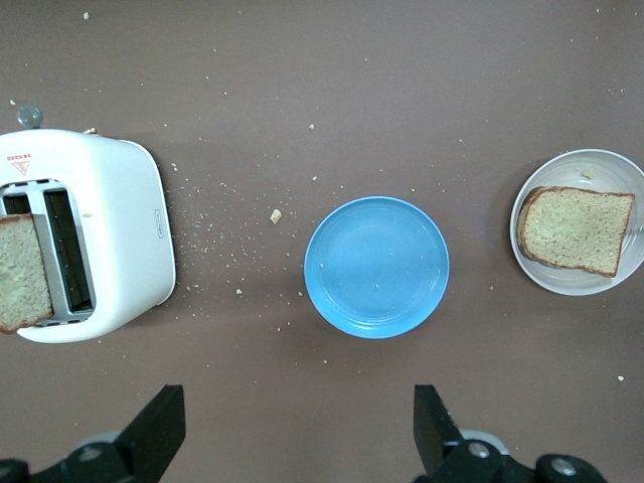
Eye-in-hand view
Does dragging the toaster leftward take it away from the middle of the image?
=> yes
Which direction, right or left, would the toaster travel in this view if relocated farther from the gripper on the same side?
=> left
